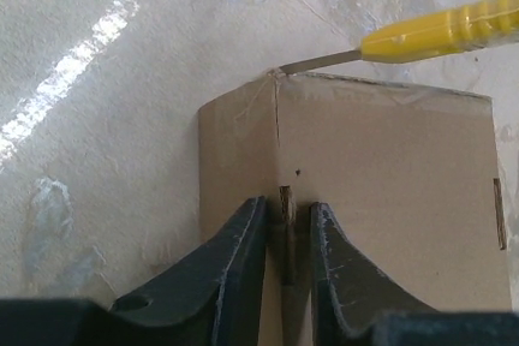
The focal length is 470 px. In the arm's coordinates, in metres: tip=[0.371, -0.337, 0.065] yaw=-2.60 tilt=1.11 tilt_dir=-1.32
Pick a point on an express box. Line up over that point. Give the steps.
Express box: pixel (389, 179)
Where the gripper would land: (286, 210)
Offset right in the picture ≈ 0.037 m
Offset up in the picture ≈ 0.011 m
Picture right, in the arm's axes = (cos(yaw), sin(yaw)) = (cos(-2.60), sin(-2.60)) = (-0.857, -0.516)
Picture up, in the arm's axes = (-sin(yaw), cos(yaw)) = (0.516, -0.857)
Move = offset right × picture right + offset up × picture up = 0.037 × (-0.857, -0.516) + 0.011 × (0.516, -0.857) = (-0.026, -0.029) m
Goal = tip + move = (0.371, -0.337) + (-0.026, -0.029) = (0.345, -0.366) m
Length of the move = √((-0.026)² + (-0.029)²) = 0.039 m
Lined up to begin with (within 0.02 m)? 0.039 ≥ 0.02, so no
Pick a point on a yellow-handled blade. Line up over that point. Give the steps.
Yellow-handled blade: pixel (485, 24)
Where the gripper would land: (286, 210)
Offset right in the picture ≈ 0.004 m
Offset up in the picture ≈ 0.036 m
Picture right, in the arm's axes = (cos(yaw), sin(yaw)) = (cos(-2.60), sin(-2.60)) = (-0.857, -0.516)
Picture up, in the arm's axes = (-sin(yaw), cos(yaw)) = (0.516, -0.857)
Move = offset right × picture right + offset up × picture up = 0.004 × (-0.857, -0.516) + 0.036 × (0.516, -0.857) = (0.015, -0.033) m
Goal = tip + move = (0.371, -0.337) + (0.015, -0.033) = (0.386, -0.370) m
Length of the move = √(0.015² + (-0.033)²) = 0.036 m
Lined up to begin with (within 0.02 m)? 0.036 ≥ 0.02, so no
